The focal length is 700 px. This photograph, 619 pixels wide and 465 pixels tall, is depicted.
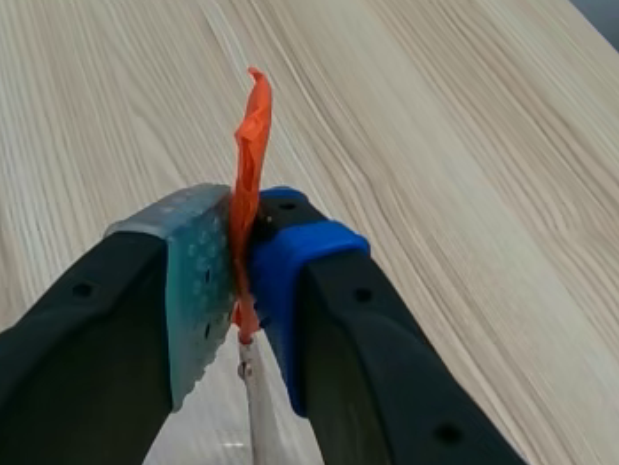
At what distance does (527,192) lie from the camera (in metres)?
0.388

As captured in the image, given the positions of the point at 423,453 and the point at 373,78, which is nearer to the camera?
the point at 423,453

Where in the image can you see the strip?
[268,458]

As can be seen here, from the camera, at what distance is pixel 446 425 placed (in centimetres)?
6.9

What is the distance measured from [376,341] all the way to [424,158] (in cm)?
32.1

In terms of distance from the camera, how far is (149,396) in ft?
0.334

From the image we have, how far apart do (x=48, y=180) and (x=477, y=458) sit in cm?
32.5

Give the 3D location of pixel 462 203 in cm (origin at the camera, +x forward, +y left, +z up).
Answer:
(37.8, -8.3, 1.6)

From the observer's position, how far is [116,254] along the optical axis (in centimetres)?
9.7

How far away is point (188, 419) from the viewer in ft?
0.965

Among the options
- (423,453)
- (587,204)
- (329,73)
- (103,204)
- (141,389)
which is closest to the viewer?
(423,453)

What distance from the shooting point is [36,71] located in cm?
38.9

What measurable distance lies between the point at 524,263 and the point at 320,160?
121 millimetres

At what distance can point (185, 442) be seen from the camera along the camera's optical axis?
0.289 metres

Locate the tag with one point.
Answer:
(250,141)

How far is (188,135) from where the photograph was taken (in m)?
0.378

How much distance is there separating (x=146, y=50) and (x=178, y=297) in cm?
33.4

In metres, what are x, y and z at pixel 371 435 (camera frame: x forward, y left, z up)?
(0.072, -0.006, -0.021)

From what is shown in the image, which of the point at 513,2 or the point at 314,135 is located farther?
the point at 513,2
